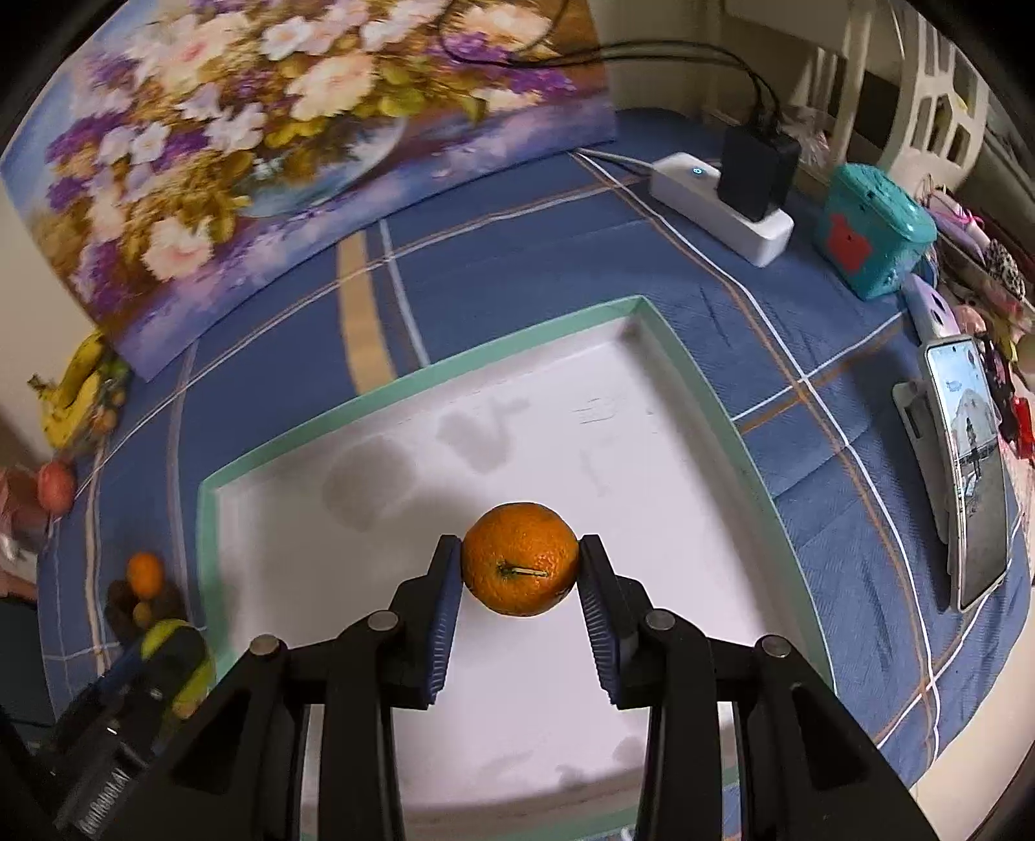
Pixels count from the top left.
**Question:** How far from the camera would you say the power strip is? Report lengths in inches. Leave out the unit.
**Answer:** 9.1

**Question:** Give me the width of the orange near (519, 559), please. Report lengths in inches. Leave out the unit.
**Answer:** 1.2

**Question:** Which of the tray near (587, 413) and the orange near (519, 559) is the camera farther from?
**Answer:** tray

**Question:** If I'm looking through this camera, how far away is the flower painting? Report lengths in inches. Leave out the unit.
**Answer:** 8.6

